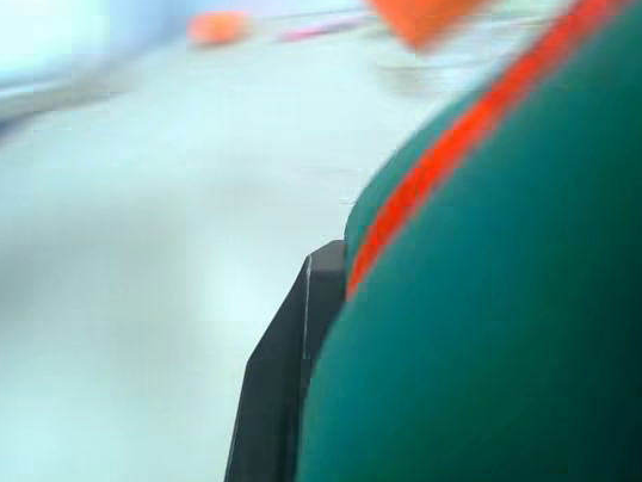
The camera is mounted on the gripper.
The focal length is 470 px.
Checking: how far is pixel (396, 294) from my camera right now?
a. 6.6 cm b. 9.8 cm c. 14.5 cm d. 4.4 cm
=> a
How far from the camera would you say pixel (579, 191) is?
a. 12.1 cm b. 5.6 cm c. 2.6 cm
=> b
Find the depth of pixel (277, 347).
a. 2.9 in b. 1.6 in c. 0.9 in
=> a
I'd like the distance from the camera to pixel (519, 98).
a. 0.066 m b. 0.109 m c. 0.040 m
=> a
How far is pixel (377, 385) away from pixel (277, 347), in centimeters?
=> 1.8 cm.
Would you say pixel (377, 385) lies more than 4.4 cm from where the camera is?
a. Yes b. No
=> a
